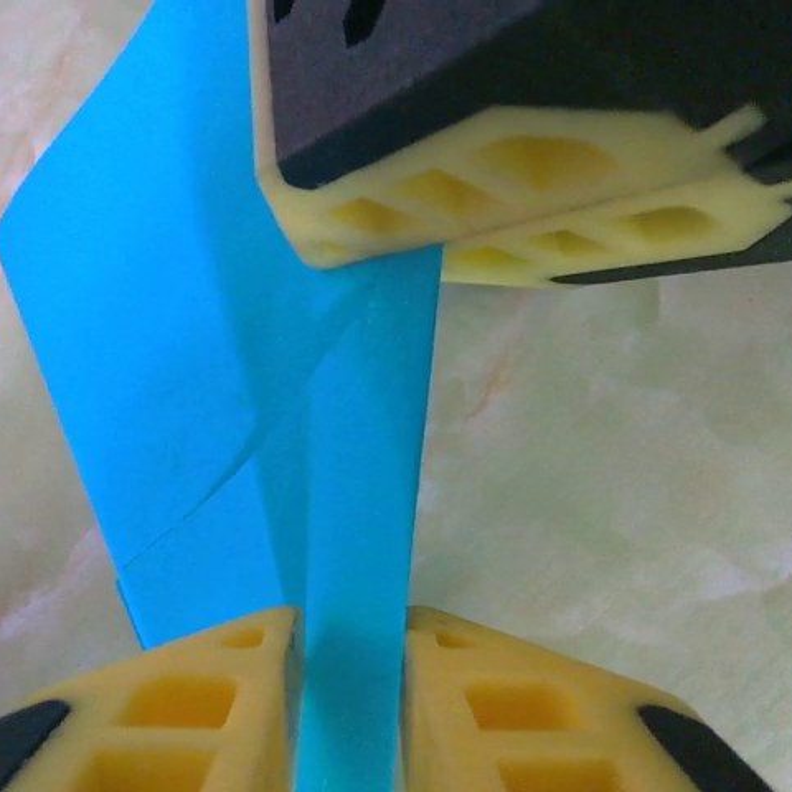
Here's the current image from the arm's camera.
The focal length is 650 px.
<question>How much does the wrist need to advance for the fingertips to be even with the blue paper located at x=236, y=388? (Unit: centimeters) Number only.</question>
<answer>3</answer>
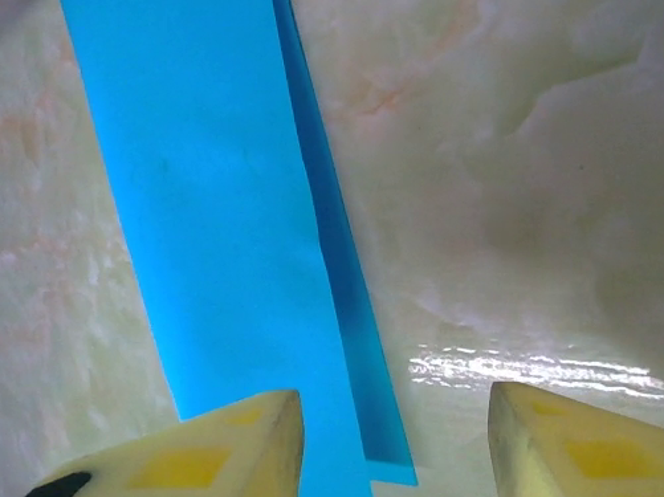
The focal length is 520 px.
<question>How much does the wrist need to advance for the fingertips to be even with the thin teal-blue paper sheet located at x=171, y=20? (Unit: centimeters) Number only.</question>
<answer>10</answer>
